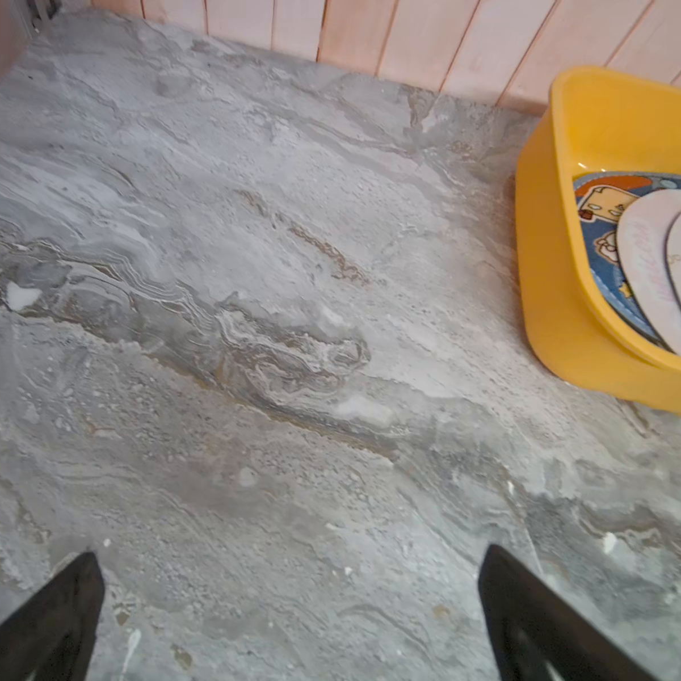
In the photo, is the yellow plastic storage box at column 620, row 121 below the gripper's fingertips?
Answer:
No.
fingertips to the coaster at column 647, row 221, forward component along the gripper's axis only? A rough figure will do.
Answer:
About 9 inches.
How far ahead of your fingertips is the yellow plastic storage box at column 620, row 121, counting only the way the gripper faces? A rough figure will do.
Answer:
About 12 inches.
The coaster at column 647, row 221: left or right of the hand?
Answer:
Right.
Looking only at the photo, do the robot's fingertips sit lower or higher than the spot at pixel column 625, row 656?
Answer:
Higher.
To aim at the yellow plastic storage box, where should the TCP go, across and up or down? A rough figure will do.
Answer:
Right by 11 inches, up by 4 inches.
